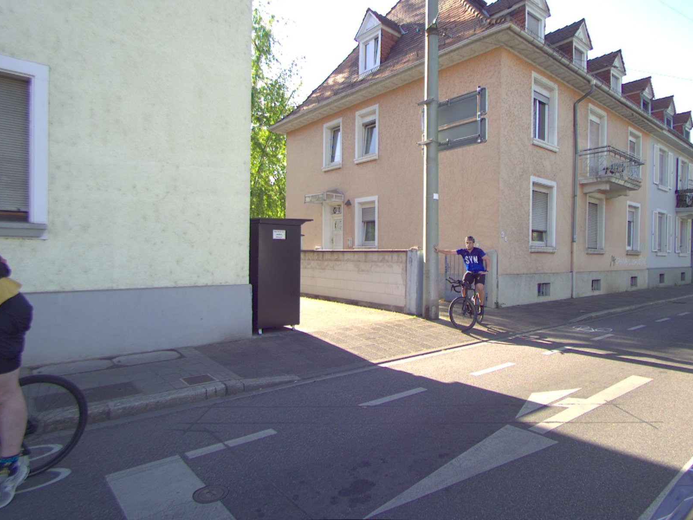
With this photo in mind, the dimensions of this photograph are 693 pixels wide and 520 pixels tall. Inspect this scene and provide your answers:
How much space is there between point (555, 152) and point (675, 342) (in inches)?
310

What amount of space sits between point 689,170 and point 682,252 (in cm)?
485

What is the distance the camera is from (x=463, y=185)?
13.0m

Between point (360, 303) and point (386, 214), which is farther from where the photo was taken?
point (386, 214)

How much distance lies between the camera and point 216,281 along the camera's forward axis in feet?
22.8

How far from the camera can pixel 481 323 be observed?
30.7 feet

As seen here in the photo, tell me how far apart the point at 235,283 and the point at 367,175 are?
401 inches

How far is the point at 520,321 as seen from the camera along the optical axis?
9.89 metres

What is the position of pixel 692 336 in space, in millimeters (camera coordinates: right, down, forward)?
(6741, 1431, 8239)

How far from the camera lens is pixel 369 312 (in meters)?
9.93

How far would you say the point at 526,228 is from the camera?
1292cm

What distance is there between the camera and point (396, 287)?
10.4 meters

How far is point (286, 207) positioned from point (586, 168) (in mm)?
12909

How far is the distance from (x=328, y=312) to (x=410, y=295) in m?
1.93

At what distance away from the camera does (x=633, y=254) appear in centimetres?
1861

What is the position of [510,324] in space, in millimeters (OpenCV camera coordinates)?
(3648, 1377, 9491)

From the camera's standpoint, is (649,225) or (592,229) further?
(649,225)

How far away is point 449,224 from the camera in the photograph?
44.0 ft

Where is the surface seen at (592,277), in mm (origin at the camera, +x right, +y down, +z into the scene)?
(9145, 619, 15798)

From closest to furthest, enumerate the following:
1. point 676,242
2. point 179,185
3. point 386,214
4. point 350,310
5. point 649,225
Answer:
point 179,185, point 350,310, point 386,214, point 649,225, point 676,242

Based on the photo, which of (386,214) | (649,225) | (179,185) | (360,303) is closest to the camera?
(179,185)

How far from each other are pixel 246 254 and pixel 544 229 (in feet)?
35.8

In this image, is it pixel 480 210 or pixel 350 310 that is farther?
pixel 480 210
